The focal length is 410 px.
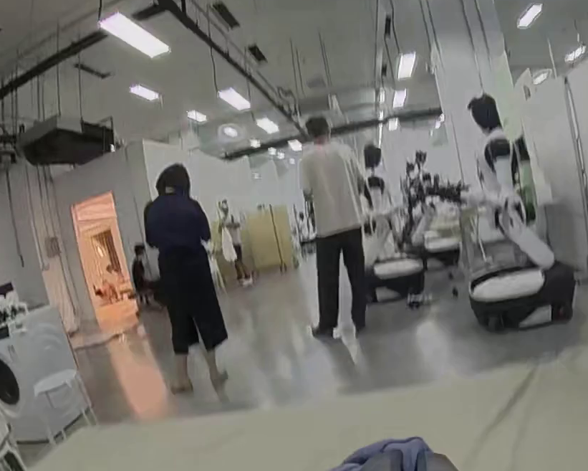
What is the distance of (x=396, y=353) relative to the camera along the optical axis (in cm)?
253.2

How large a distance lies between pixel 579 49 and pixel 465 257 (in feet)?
22.370

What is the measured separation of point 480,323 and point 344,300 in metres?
1.309

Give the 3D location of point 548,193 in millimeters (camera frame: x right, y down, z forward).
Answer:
(2227, -431, 3129)

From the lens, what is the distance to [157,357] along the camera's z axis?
162.20 inches

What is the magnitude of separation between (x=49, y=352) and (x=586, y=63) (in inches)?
176.04

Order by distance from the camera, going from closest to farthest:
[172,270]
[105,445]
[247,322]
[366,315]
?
1. [105,445]
2. [172,270]
3. [366,315]
4. [247,322]

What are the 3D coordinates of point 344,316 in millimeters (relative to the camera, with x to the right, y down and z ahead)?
(434, 715, 3553)

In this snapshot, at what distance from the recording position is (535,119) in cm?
354.3

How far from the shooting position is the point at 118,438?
117.3 centimetres

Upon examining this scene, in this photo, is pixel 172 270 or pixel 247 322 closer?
pixel 172 270

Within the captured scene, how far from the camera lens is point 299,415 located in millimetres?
1062

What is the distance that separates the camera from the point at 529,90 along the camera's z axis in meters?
3.697

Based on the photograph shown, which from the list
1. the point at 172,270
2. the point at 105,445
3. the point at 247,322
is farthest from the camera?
the point at 247,322

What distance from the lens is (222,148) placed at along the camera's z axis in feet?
29.234

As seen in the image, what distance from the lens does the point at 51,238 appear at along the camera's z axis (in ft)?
24.647

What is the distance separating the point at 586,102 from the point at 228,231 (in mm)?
6536

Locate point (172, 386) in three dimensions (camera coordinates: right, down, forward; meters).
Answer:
(-0.958, 1.083, 2.904)

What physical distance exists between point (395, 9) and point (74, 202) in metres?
7.045

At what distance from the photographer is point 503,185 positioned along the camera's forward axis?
227.8 centimetres

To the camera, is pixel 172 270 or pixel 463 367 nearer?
pixel 463 367

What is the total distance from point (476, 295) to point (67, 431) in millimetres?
3009

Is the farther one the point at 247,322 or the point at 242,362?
the point at 247,322
